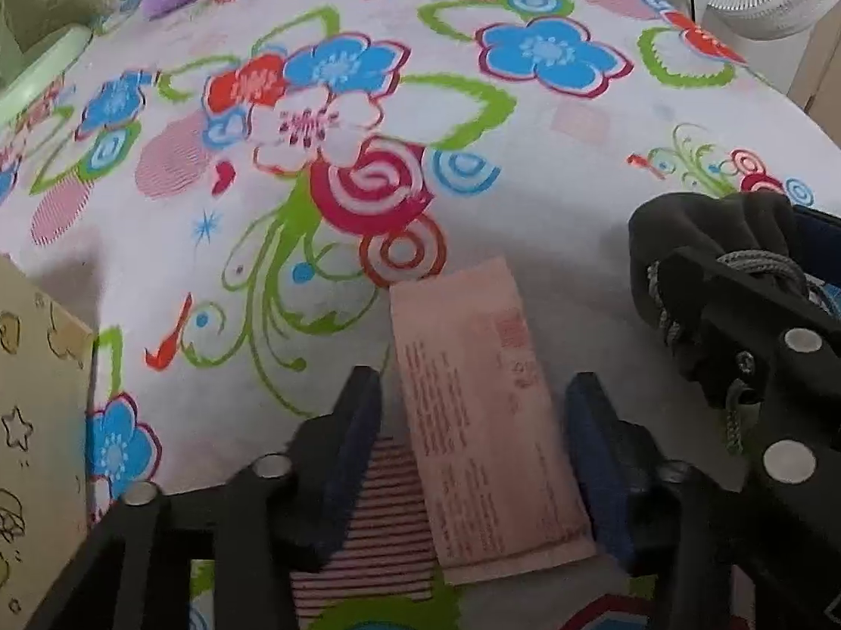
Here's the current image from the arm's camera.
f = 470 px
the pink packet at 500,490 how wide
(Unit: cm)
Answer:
3.8 centimetres, roughly.
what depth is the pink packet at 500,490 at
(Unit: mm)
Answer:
I'd estimate 108 millimetres.
